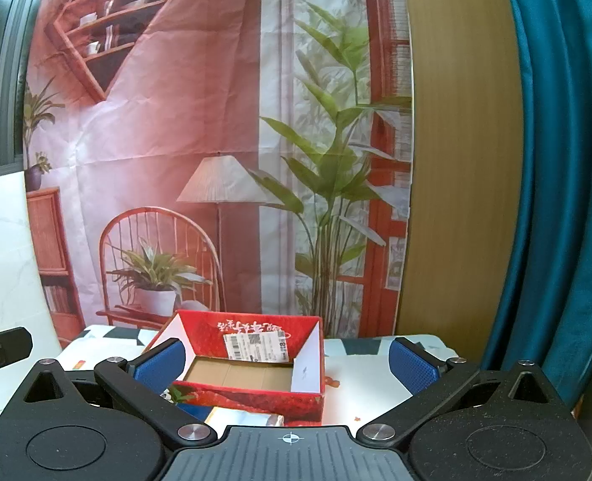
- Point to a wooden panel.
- <449, 162>
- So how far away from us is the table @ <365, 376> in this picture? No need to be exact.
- Maybe 62 cm.
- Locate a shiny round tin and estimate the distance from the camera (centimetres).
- I'd need a view that shows the shiny round tin, and this one doesn't.
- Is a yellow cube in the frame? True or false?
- False
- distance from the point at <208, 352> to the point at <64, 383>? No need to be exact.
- My estimate is 64 cm.
